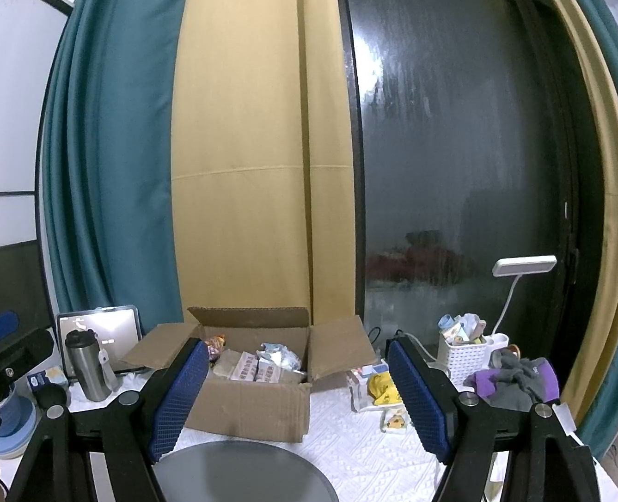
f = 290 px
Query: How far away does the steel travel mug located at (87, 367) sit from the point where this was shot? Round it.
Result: 43 centimeters.
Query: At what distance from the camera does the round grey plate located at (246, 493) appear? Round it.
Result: 30 centimeters.
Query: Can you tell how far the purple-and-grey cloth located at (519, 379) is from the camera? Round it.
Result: 38 centimeters.
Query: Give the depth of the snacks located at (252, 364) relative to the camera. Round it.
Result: 56 centimeters.
